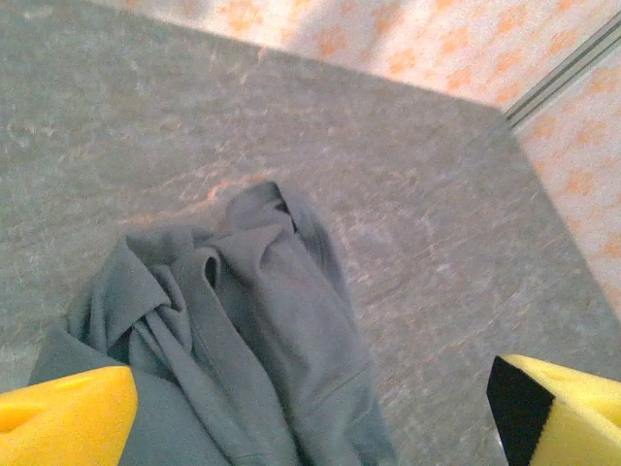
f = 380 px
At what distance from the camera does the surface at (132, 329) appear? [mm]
277 millimeters.
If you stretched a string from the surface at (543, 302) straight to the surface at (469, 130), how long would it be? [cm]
33.7 centimeters.
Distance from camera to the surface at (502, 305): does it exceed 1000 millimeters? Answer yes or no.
No.
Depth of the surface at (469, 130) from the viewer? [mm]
715 millimeters.
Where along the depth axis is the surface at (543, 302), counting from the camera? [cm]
56.0 centimeters.
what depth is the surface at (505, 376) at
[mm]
85 millimeters.
